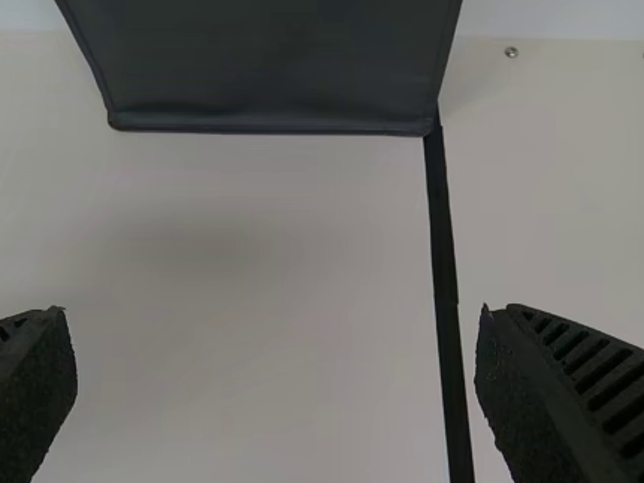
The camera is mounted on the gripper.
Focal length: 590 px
Is the spot at (456,293) less than 100 centimeters from the camera? yes
So how far away from us is the spot at (33,411) in this picture? In cm, please. around 9.5 centimeters
Is the spot at (11,38) more than 30 centimeters from where the picture was taken? yes
I want to know how far the spot at (247,129) is from the camera. In cm, please. around 54.1 centimeters
Find the distance between the spot at (290,81) and the camera. In cm, please. around 50.0 centimeters
Measure the straight-line distance from the spot at (247,129) to the spot at (33,411). In cm, please. around 46.5 centimeters
Say the depth of the spot at (345,91). In cm, please. around 50.9 centimeters
